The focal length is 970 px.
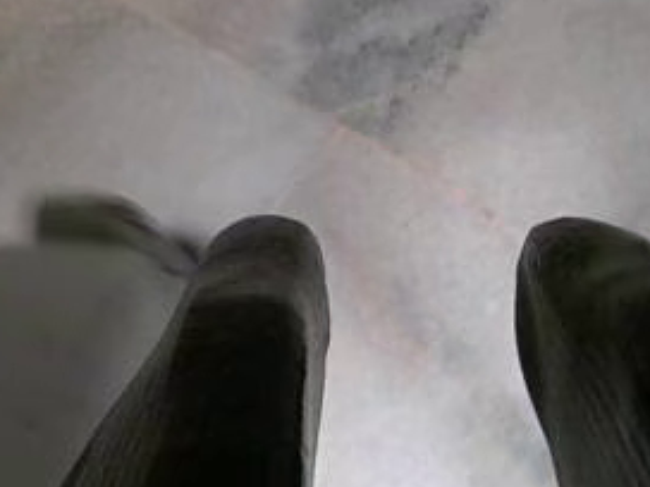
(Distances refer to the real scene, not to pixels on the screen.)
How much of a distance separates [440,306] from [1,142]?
30.8 cm

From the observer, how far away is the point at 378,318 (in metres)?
0.644

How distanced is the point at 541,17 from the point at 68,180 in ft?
1.087

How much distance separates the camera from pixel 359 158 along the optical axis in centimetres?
63.7

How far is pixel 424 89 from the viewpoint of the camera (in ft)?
2.096

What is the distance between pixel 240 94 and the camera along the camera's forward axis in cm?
62.9

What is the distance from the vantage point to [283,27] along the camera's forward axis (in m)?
0.629

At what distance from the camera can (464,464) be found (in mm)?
654

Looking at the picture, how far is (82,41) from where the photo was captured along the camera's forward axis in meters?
0.619

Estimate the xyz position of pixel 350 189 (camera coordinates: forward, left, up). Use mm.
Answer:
(638, -16, 36)

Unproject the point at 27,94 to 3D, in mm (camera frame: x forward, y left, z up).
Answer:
(617, 194, 98)

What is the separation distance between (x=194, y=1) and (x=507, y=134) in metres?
0.225

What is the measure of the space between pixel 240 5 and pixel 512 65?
185mm

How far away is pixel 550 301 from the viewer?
3.40 inches

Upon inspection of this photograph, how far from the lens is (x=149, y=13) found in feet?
2.038

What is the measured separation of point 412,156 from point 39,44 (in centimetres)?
25.6

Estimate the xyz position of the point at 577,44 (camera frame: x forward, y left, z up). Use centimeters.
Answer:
(64.7, -16.9, 13.4)

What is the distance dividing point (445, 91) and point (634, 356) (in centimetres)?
58.3
